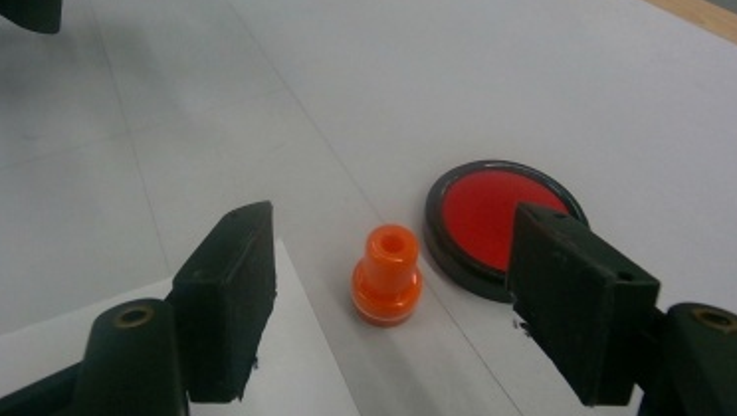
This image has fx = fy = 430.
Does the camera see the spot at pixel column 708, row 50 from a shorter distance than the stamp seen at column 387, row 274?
No.
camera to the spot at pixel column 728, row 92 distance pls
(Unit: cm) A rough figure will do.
The spot at pixel column 728, row 92 sits about 27cm away.
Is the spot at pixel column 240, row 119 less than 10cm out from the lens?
No.
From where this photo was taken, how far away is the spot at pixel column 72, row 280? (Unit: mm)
The spot at pixel column 72, row 280 sits about 169mm away.
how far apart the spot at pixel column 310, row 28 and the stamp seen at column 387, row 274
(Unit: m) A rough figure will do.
Roughly 0.22m in a straight line.
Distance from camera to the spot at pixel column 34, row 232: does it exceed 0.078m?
Yes.
